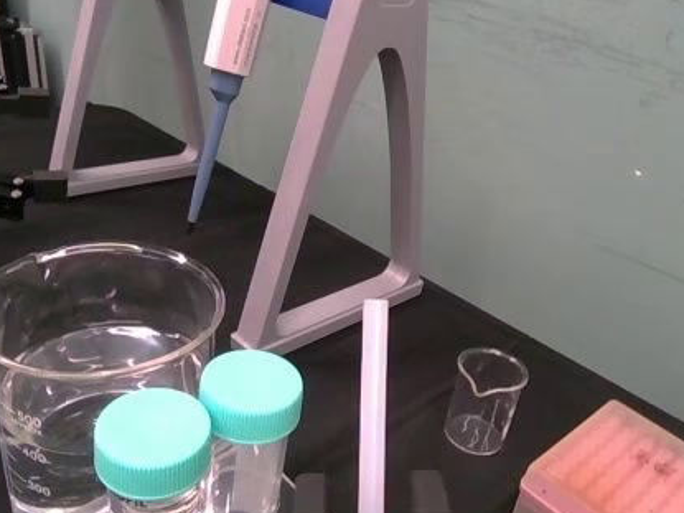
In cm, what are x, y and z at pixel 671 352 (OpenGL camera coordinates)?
(34.3, -10.0, -67.7)

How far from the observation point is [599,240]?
70.0 centimetres

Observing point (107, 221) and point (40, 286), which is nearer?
point (40, 286)

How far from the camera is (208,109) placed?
1103 millimetres

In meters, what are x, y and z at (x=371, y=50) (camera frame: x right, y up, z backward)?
(0.016, 0.114, -0.361)

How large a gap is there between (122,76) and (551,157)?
98.4cm

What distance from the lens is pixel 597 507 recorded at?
279 millimetres

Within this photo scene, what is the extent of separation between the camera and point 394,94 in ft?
1.331

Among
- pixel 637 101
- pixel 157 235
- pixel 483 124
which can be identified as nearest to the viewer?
pixel 157 235

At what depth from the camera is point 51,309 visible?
27.7 centimetres

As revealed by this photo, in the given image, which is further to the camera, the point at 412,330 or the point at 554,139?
the point at 554,139

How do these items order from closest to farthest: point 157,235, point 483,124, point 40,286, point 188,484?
1. point 188,484
2. point 40,286
3. point 157,235
4. point 483,124

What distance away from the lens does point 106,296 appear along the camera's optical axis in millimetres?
288

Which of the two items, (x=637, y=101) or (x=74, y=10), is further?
(x=74, y=10)

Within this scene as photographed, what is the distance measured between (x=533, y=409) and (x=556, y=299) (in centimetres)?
37.9

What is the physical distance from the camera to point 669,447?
31.3 cm

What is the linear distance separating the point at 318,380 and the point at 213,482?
199 millimetres

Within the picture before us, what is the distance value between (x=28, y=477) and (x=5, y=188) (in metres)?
0.171

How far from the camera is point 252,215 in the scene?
0.590 m

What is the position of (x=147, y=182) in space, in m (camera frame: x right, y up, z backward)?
(-0.189, 0.072, -0.629)

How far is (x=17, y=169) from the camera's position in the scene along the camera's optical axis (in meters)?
0.622

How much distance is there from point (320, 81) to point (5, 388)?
0.738 ft

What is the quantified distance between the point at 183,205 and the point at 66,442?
391mm
